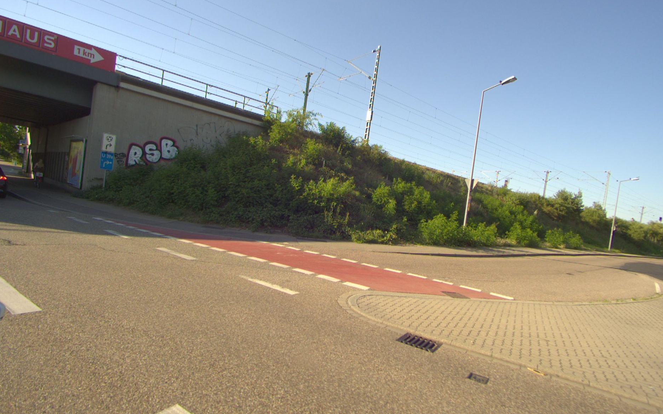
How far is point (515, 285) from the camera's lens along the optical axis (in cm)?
1004

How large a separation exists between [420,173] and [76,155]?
78.6ft

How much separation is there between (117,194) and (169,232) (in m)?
7.87

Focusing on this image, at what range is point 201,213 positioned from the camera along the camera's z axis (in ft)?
51.5

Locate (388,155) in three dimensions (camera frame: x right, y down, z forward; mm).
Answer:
(4621, -3952, 28279)

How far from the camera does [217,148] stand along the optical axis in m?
22.1

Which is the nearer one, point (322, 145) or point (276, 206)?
point (276, 206)

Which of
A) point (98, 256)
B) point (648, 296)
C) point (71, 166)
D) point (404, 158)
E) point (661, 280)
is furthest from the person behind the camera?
point (404, 158)

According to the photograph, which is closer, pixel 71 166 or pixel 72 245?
pixel 72 245

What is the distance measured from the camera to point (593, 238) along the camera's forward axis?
48.9 m

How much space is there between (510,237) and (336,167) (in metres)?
13.4

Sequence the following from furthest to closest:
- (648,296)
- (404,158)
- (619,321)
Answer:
(404,158), (648,296), (619,321)

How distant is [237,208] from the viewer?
15959 millimetres

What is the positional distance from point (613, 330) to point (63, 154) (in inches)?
1200

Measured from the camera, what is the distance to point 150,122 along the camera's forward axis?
20764 mm

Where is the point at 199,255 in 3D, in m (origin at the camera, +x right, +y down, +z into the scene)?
(-3.09, 1.11, 8.19)

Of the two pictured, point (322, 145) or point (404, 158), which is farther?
point (404, 158)

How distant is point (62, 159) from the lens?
2449 centimetres

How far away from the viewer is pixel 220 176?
17166mm

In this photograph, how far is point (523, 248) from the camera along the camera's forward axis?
76.8ft

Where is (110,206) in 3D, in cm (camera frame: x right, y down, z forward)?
(-1020, -2, 1614)

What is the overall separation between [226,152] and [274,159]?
2.95 metres

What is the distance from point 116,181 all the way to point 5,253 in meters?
13.7
